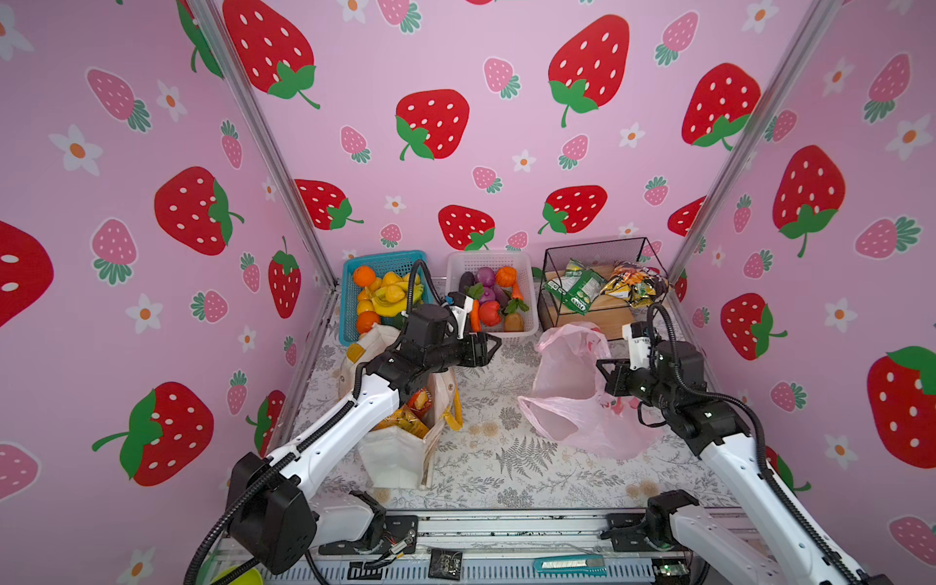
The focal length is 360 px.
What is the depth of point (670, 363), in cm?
55.8
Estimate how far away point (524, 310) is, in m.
1.084
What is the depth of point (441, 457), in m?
0.862
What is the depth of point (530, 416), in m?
0.721
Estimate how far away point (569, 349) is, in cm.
96.7
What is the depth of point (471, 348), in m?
0.679
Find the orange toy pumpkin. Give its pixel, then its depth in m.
(506, 276), 1.167 m
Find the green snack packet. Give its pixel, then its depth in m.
(578, 288), 0.936 m
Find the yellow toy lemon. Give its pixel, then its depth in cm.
(394, 294), 109.5 cm
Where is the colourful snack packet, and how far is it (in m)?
(639, 285), 0.924 m
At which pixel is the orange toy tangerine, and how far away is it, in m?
(364, 276), 1.148 m
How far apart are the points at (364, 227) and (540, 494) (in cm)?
90.1
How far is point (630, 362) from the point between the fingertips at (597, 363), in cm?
10.4
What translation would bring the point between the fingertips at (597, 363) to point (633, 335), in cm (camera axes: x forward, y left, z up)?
-8.7, -4.0, 6.6
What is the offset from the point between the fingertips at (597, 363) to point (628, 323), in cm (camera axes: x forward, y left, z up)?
-7.5, -3.6, 8.9
